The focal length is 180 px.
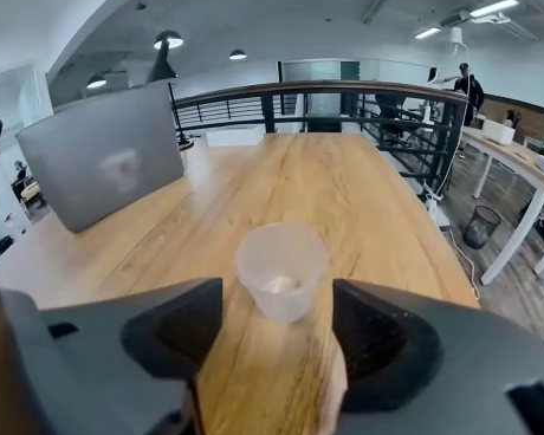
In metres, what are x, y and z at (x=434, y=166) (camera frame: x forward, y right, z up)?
(1.039, 1.251, 0.352)

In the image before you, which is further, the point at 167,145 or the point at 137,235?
the point at 167,145

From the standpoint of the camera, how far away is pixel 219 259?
23.0 centimetres

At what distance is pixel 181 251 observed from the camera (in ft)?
0.807

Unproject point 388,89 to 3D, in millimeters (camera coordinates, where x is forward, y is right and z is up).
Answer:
(759, 687, 725)

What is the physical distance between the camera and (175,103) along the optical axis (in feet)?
3.471

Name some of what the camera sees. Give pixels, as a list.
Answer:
- cup [283, 271]

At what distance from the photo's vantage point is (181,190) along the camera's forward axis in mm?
387

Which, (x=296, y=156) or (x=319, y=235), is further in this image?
(x=296, y=156)

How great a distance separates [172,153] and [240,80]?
650.6cm

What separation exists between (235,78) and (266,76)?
1.087 m

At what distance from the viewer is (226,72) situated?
4.811 m

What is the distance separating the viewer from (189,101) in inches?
40.97

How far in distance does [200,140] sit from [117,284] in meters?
0.778

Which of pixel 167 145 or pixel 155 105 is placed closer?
pixel 155 105

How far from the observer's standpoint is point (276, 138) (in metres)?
0.678

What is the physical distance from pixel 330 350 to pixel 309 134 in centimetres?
74.6

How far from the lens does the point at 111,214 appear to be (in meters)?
0.331
